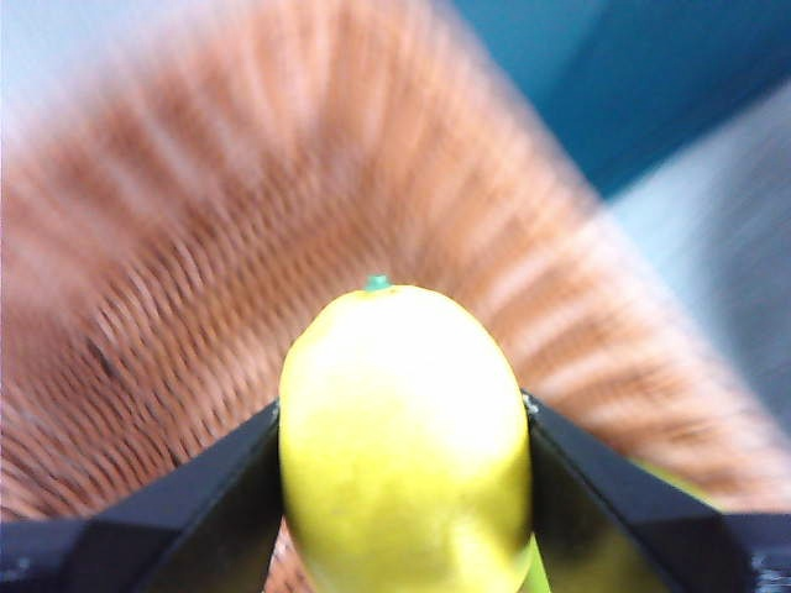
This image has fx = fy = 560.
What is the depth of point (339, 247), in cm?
23.8
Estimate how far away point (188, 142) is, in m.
0.211
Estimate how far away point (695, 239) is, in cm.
25.9
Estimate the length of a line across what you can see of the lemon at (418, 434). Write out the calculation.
Actual size ≈ 4.6 cm
Opposite edges: (281, 434), (527, 434)
Size in pixels = 527 − 281 = 246 px
